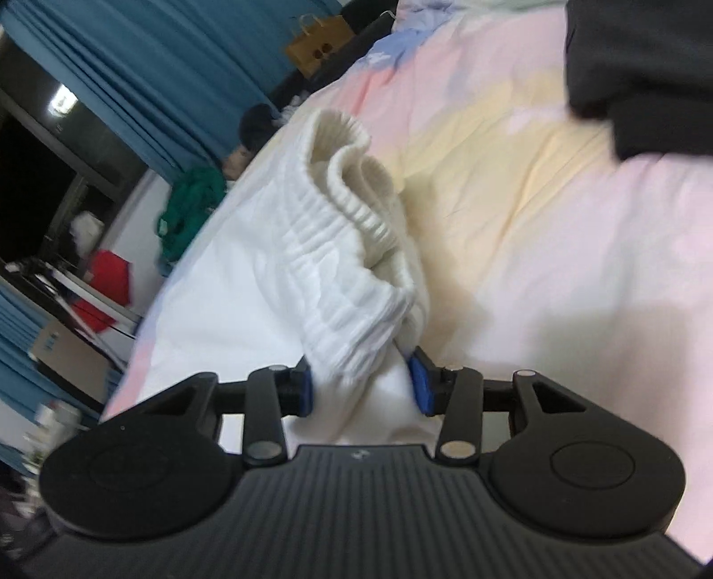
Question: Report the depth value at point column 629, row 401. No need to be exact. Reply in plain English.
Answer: The camera sees point column 629, row 401 at a depth of 10 cm.

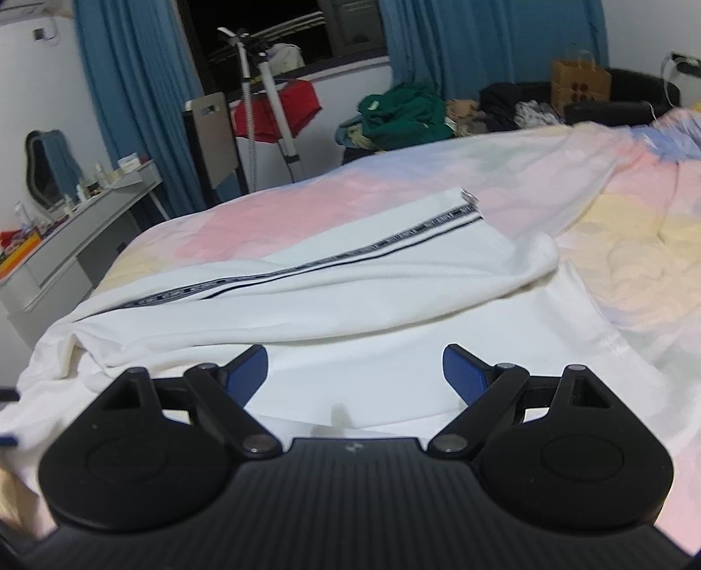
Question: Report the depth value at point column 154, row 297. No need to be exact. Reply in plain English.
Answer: The camera sees point column 154, row 297 at a depth of 42 cm.

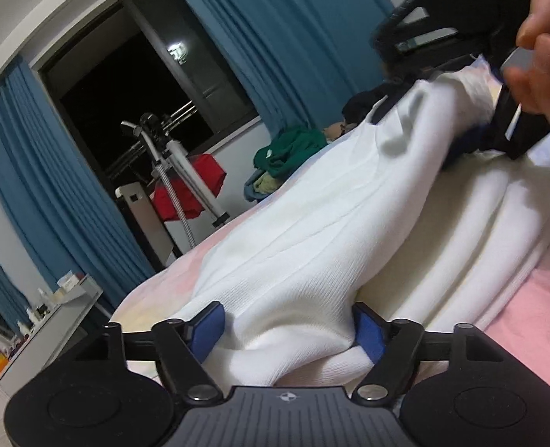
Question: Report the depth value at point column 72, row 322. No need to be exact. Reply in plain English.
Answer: The camera sees point column 72, row 322 at a depth of 119 cm.

